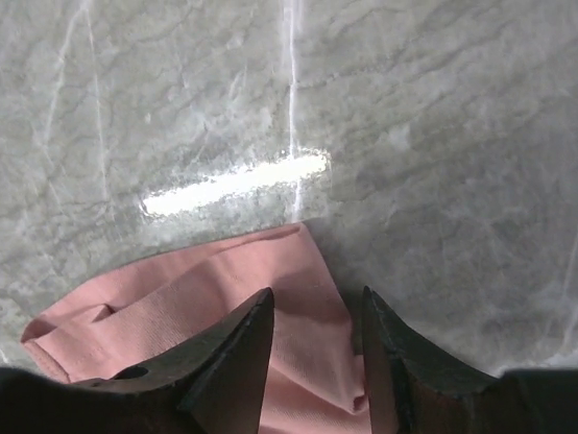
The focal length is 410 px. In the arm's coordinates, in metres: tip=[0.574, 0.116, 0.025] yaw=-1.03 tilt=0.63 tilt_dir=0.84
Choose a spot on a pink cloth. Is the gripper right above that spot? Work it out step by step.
Pink cloth: at (138, 310)
Going straight down, the gripper lands at: (316, 298)
Error right in the picture ~ -0.070 m
Error up in the picture ~ -0.007 m
Picture right, in the arm's axes = (cos(yaw), sin(yaw)) = (cos(-1.03), sin(-1.03)) = (0.515, -0.857)
Picture up, in the arm's axes = (-sin(yaw), cos(yaw)) = (0.857, 0.515)
Move = error right * picture right + error up * picture up = -0.070 * (0.515, -0.857) + (-0.007) * (0.857, 0.515) = (-0.042, 0.056) m
Goal = tip + move = (0.574, 0.116) + (-0.042, 0.056) = (0.532, 0.172) m
Length of the move = sqrt((-0.042)**2 + 0.056**2) = 0.070 m
Lined up (within 0.02 m)? 0.070 >= 0.02, so no
